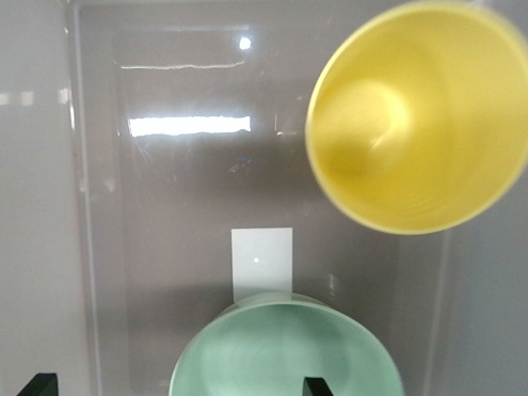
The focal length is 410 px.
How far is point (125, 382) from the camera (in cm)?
26.8
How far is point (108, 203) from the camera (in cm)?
24.4
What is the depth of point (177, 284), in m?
0.250
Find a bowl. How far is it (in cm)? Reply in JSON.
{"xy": [280, 393], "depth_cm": 25.9}
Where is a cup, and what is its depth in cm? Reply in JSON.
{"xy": [424, 115], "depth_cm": 20.1}
